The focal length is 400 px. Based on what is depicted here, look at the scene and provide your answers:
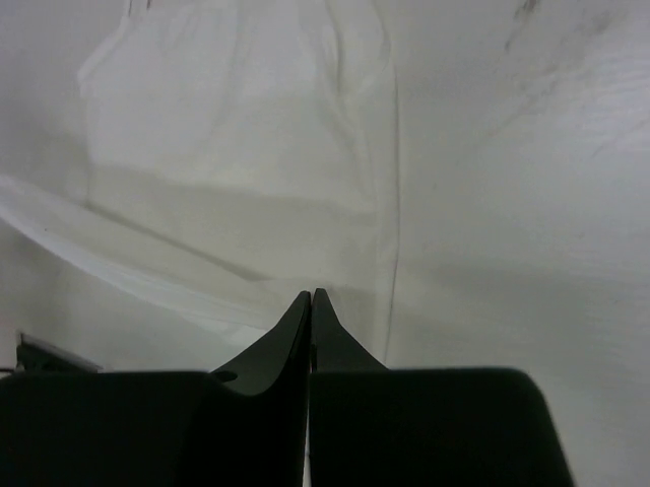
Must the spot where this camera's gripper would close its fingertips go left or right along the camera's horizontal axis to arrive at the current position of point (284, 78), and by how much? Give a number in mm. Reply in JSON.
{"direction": "left", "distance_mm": 22}

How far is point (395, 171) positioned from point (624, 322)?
130 millimetres

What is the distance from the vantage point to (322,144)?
0.818ft

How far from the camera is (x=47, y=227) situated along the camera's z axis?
440 mm

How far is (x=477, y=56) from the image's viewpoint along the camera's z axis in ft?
0.65

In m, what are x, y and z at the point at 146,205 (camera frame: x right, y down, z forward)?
(-0.159, -0.037, 0.351)

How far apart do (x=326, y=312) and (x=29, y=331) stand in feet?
1.81

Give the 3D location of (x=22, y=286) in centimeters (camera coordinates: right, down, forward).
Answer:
(-39.0, 5.1, 50.6)

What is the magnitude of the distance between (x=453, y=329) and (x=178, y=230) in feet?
0.76

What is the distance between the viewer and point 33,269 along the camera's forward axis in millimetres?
488

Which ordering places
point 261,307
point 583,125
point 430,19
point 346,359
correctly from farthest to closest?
1. point 261,307
2. point 430,19
3. point 583,125
4. point 346,359

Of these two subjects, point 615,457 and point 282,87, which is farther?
point 282,87

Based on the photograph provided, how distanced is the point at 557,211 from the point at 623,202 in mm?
25

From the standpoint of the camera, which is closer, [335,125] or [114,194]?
[335,125]

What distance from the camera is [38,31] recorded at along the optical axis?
0.43 metres

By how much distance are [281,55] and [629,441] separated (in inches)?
11.12

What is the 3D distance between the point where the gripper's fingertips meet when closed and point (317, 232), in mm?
112

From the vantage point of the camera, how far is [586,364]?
18.5 centimetres

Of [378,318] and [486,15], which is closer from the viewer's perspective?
[486,15]

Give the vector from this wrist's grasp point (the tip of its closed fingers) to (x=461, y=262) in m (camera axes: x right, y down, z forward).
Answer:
(0.076, -0.011, 0.062)

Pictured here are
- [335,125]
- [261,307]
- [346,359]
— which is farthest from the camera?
[261,307]

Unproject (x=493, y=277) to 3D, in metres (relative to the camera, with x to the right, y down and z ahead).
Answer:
(0.085, 0.016, 0.203)

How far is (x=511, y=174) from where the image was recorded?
194 millimetres

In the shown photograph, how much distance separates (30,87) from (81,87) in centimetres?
11.0

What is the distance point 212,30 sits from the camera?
290 mm

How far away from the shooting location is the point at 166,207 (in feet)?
1.10

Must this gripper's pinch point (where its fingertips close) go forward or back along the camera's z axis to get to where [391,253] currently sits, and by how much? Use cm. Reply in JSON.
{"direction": "forward", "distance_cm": 8.3}
